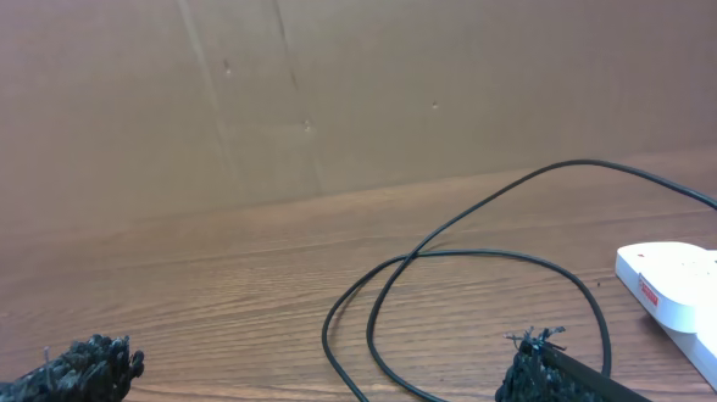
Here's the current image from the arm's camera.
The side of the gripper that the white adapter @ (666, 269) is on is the right.
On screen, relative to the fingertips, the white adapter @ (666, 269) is higher.
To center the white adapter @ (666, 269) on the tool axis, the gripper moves 25 cm to the right and 9 cm down.
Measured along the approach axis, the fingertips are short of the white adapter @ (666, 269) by 17 cm.
